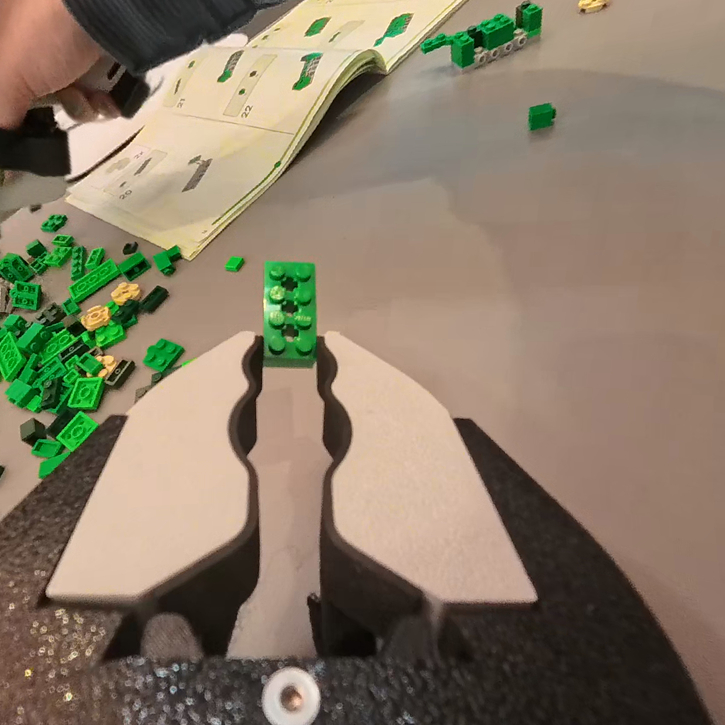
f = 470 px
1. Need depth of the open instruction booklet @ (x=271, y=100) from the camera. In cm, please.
I'd estimate 31.7 centimeters.
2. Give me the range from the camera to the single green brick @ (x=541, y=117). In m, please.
That's 0.252 meters.
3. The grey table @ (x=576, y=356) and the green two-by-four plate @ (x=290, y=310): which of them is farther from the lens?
That's the grey table.
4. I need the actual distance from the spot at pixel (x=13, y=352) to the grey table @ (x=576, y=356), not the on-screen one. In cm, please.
Around 27.7 centimeters, point to point.
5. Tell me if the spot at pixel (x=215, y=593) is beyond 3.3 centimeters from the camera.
Yes
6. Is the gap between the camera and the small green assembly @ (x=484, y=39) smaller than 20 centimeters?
No
